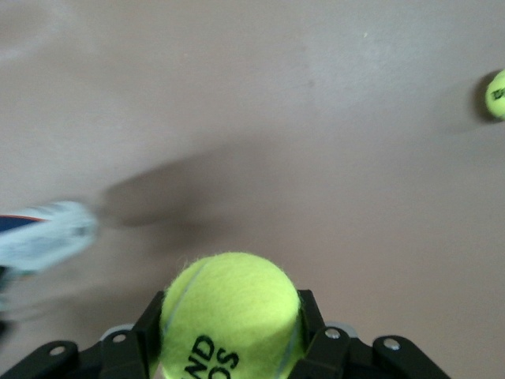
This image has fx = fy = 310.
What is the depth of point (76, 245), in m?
0.45
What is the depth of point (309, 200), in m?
0.45
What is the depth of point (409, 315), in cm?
49.3
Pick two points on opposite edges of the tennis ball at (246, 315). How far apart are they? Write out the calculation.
Real span ≈ 5.6 cm
Edge pixels: (161, 315), (299, 315)
Span in the image = 299 − 161 = 138 px
